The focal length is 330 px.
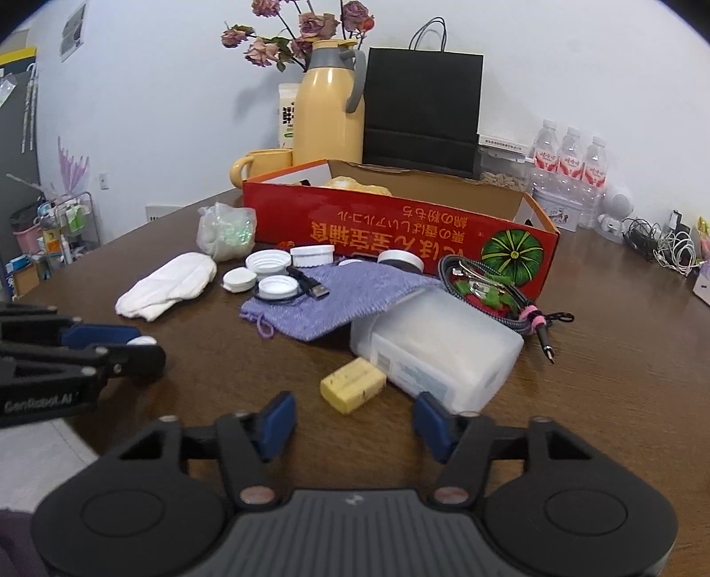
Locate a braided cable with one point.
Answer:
(502,293)

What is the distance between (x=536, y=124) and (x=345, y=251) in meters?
0.622

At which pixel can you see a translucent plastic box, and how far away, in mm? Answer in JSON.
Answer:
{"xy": [437, 351], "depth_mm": 158}

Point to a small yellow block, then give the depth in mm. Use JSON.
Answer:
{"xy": [354, 384], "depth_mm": 173}

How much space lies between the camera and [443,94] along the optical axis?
0.537 metres

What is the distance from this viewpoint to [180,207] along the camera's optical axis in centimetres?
107.1

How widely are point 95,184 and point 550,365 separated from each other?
1.929 meters

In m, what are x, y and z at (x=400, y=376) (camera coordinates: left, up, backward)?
(-0.024, -0.030, -0.173)

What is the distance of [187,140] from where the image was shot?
3.014 feet

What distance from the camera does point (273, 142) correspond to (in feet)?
2.739

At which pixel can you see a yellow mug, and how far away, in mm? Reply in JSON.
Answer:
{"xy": [262, 164], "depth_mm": 573}

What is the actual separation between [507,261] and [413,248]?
89mm

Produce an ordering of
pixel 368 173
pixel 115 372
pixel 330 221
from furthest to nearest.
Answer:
pixel 368 173 → pixel 330 221 → pixel 115 372

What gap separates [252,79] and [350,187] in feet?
2.343

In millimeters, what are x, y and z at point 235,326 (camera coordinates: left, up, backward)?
(86, -4, -229)

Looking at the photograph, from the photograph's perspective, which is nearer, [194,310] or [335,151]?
[194,310]

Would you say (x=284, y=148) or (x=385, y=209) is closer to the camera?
(x=385, y=209)

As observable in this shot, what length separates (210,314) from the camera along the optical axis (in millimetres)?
240

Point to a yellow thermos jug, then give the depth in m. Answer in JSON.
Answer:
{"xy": [331, 116], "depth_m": 0.514}

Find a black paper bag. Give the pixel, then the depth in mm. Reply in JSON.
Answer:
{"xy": [422, 111], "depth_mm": 577}

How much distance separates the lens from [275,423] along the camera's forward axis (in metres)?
0.106

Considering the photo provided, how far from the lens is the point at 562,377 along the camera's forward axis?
20.0 centimetres

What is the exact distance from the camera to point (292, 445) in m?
0.153
